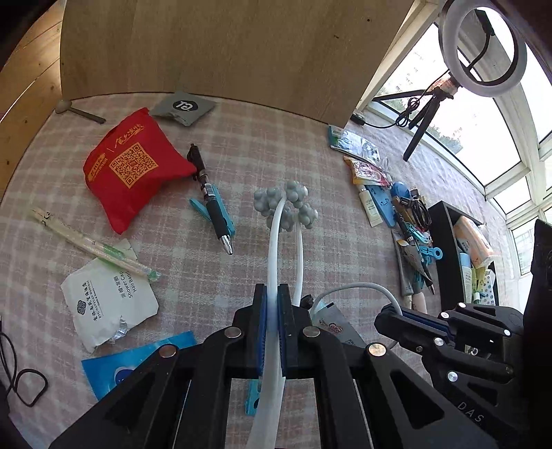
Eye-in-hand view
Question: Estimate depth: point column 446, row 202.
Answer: 0.413 meters

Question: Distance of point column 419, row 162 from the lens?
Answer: 0.418 meters

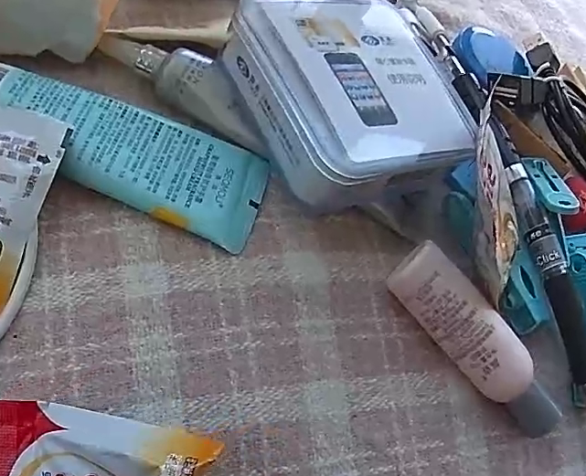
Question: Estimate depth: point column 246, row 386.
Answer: 0.152 meters

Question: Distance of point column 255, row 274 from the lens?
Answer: 0.167 meters

